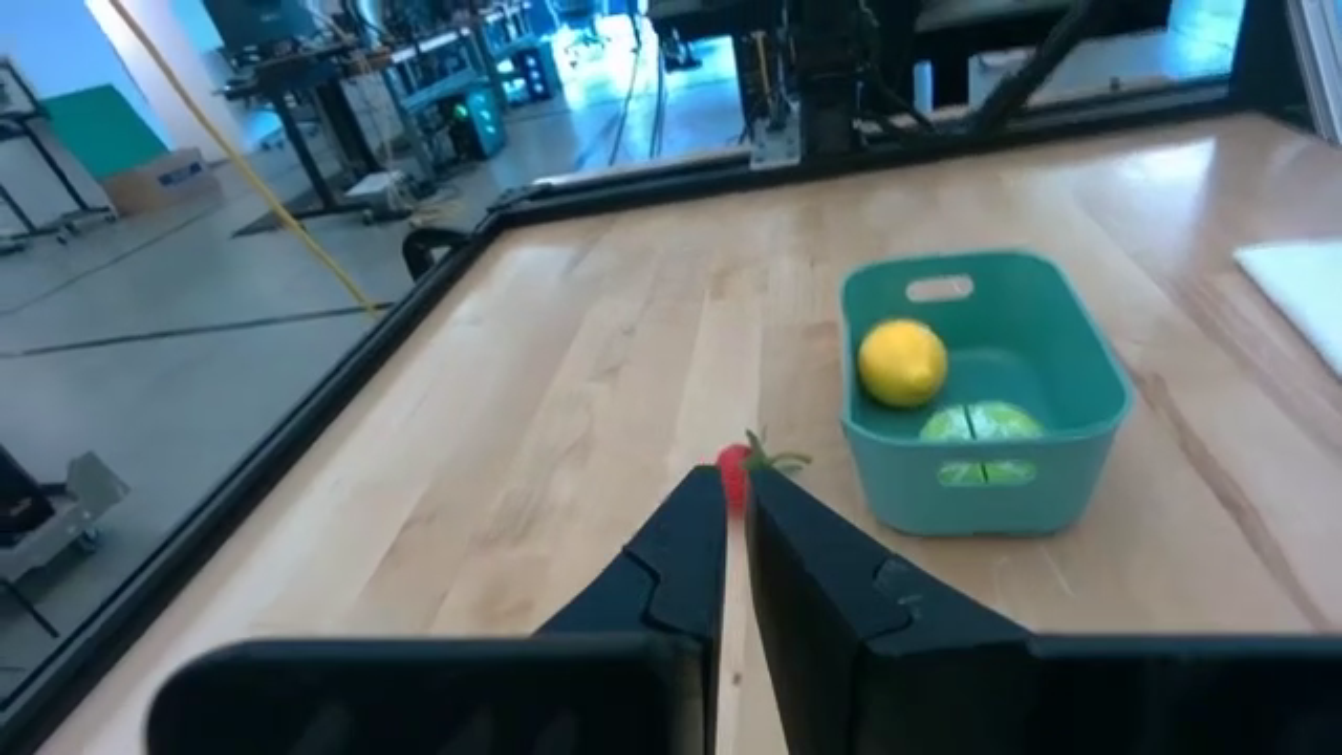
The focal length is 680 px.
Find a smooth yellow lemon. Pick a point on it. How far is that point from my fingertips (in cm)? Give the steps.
Where the fingertips would meet: pixel (739, 503), depth ≈ 11.0 cm
Smooth yellow lemon: pixel (902, 353), depth ≈ 32.3 cm
Forward = object depth - fingertip depth = 32.3 - 11.0 = 21.3 cm
Right of the fingertips ≈ 9.8 cm
Down from the fingertips ≈ -3.4 cm
Distance = √(forward² + right² + down²) = √(21.3² + 9.8² + (-3.4)²) = 23.7 cm
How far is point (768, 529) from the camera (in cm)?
8.8
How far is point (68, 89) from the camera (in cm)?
470.3
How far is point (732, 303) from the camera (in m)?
0.486
